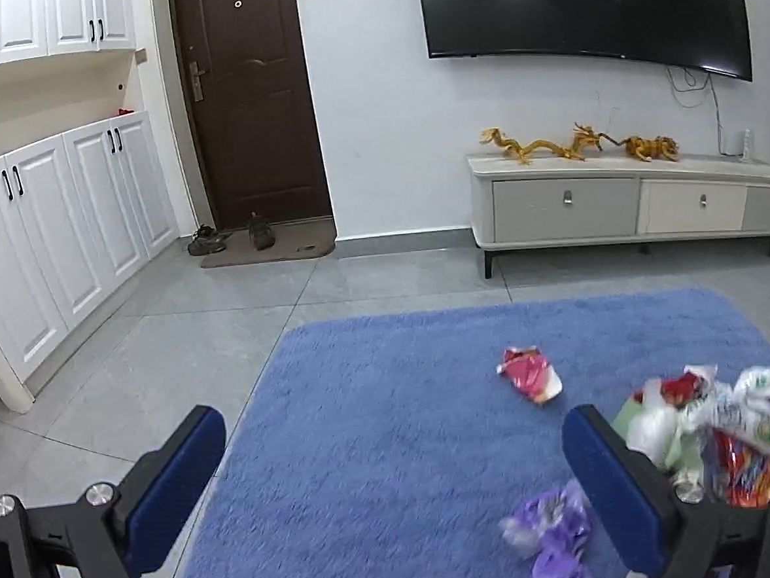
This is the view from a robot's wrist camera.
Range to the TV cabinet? About 129.8 centimeters
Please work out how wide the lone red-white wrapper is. About 3.9 centimeters
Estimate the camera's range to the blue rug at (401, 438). About 32.4 centimeters
